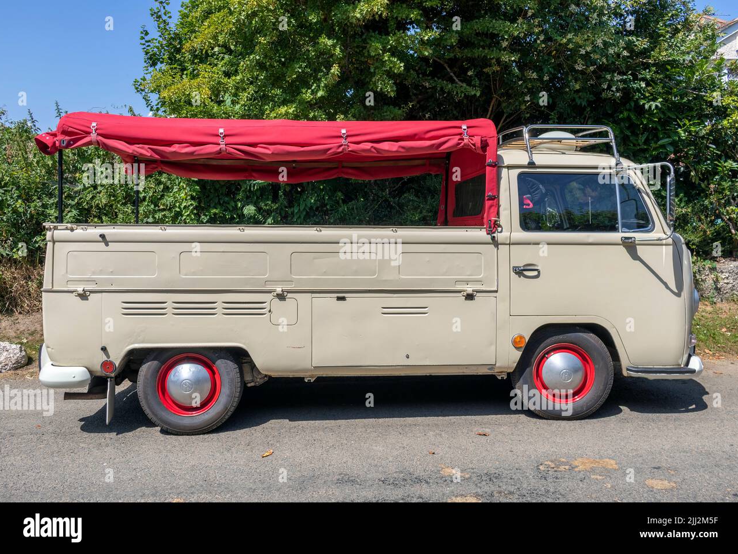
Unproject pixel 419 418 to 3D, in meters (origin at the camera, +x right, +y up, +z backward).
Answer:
(0.48, -1.34, -5.68)

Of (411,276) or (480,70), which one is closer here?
(411,276)

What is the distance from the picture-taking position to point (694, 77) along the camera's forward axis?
389 inches

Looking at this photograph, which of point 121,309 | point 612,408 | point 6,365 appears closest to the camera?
point 121,309

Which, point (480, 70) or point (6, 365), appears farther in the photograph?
point (480, 70)

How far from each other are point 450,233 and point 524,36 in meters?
5.68

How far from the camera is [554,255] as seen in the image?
211 inches

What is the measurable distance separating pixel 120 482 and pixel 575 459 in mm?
3414

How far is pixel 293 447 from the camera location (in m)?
4.96

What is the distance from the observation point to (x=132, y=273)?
5005 mm

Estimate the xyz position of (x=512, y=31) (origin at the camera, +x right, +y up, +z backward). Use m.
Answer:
(2.05, 3.50, -8.53)

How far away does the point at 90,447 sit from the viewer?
500 cm

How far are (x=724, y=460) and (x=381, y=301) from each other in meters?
2.98

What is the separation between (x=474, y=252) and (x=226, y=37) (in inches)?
208

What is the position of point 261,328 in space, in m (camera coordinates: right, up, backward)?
(-0.93, -0.45, -5.15)

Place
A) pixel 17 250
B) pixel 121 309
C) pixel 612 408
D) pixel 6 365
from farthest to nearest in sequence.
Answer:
pixel 17 250
pixel 6 365
pixel 612 408
pixel 121 309

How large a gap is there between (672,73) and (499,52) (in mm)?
3355

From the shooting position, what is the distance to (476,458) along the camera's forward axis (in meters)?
4.70

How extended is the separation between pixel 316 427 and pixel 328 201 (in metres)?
5.13

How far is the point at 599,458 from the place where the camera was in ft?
15.4

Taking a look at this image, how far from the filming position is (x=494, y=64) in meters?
9.02

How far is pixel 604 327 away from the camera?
5.44 meters
